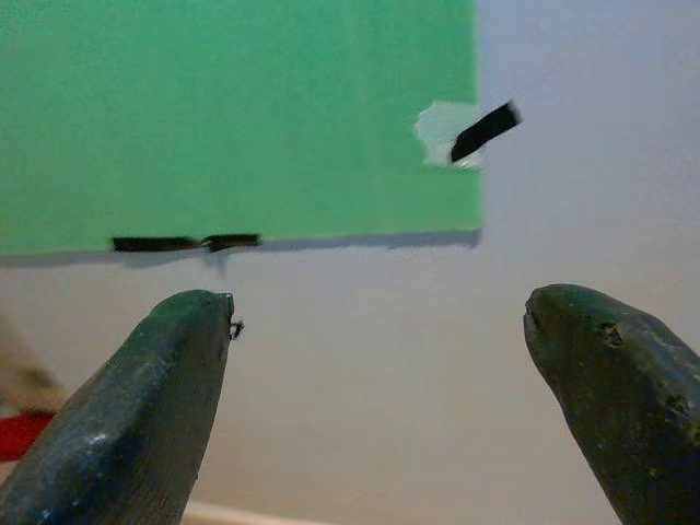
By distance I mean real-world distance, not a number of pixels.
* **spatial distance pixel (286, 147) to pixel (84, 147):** 189 mm
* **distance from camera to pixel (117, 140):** 376 mm
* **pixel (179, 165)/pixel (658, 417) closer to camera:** pixel (658, 417)
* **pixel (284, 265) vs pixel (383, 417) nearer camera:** pixel (284, 265)
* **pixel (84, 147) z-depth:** 388 mm
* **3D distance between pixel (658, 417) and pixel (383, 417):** 467 mm
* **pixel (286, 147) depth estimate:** 344 mm
